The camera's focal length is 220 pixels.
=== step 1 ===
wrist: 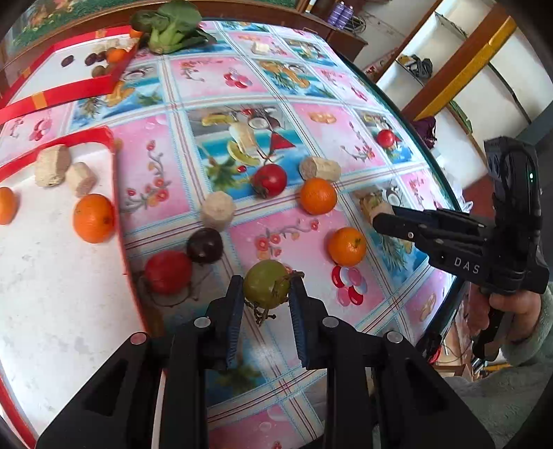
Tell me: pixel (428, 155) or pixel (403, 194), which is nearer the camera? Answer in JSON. {"result": "pixel (403, 194)"}
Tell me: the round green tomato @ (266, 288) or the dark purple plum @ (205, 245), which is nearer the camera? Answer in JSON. {"result": "round green tomato"}
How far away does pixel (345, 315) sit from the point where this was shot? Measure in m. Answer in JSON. {"result_m": 0.179}
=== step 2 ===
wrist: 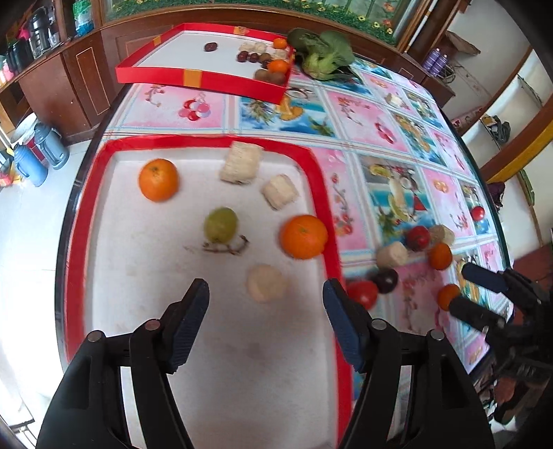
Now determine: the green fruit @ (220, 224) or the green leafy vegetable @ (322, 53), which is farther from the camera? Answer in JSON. {"result": "green leafy vegetable"}
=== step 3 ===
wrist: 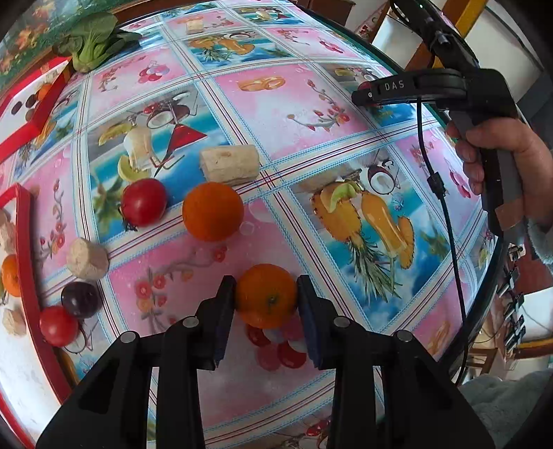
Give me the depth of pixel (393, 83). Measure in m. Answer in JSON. {"result_m": 0.123}
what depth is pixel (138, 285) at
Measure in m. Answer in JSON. {"result_m": 0.115}
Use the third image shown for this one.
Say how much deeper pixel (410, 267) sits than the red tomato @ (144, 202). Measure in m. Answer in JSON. {"result_m": 0.043}
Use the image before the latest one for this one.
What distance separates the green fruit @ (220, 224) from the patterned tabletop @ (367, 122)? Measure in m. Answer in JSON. {"result_m": 0.292}
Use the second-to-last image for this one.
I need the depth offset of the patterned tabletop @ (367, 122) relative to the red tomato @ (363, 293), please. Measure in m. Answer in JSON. {"result_m": 0.143}
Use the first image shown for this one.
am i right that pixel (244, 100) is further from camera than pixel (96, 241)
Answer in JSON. {"result": true}
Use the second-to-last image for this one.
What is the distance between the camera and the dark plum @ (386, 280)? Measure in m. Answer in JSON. {"result_m": 0.171}
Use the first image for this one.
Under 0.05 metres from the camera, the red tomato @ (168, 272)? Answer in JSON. {"result": false}
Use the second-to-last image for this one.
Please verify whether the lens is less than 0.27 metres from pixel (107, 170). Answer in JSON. {"result": true}
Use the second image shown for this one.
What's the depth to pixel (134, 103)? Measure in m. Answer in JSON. {"result_m": 0.202}
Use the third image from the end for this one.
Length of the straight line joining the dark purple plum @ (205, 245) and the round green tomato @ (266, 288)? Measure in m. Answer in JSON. {"result_m": 0.055}
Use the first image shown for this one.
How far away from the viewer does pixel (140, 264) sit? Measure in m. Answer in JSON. {"result_m": 0.137}
